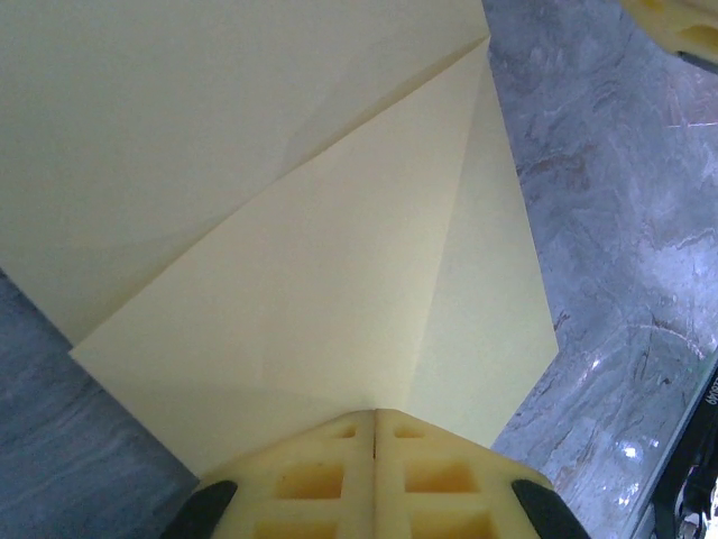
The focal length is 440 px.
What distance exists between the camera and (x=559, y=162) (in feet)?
0.415

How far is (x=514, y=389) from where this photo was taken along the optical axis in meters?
0.130

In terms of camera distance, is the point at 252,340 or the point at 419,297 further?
the point at 419,297

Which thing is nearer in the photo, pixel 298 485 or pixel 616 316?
pixel 298 485

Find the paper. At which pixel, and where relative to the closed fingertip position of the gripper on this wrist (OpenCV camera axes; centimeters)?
(314,225), offset (-1.0, -4.3, -1.5)

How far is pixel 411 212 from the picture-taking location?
0.092m

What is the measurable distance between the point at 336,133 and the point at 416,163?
0.066ft

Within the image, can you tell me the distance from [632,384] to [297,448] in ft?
0.587

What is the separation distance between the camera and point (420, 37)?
0.285ft

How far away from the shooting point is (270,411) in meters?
0.077

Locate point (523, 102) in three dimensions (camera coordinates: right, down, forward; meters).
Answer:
(0.040, -0.043, 0.112)

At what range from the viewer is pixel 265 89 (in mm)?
69

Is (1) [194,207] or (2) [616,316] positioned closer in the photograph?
(1) [194,207]

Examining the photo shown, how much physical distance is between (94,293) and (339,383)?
0.150 ft

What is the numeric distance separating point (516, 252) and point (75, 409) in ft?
0.338

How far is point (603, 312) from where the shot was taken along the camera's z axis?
162 millimetres

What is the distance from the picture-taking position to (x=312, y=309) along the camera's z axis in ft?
0.261

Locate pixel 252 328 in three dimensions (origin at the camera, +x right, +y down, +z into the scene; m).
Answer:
(-0.018, 0.010, 0.073)
